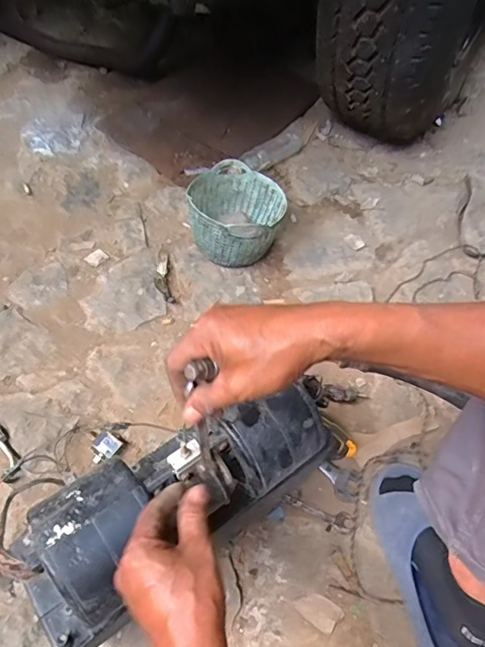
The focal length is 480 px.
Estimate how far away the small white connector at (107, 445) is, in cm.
77.3
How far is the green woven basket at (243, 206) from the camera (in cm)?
97.7
